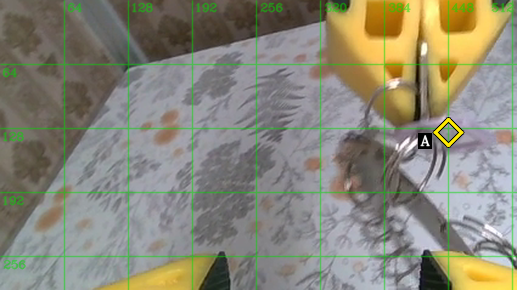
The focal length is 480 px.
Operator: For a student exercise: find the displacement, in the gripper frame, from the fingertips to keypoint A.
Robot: 0.035 meters to the right, 0.006 meters up, 0.047 meters forward
